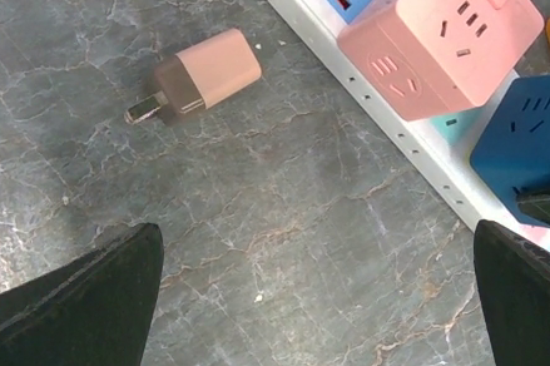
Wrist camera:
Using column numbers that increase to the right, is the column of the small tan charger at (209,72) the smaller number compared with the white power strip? Yes
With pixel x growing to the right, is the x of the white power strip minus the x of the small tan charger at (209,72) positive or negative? Positive
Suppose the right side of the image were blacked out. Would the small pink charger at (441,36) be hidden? Yes
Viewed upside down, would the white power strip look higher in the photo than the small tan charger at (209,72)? Yes
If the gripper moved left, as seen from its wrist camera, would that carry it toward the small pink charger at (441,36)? No
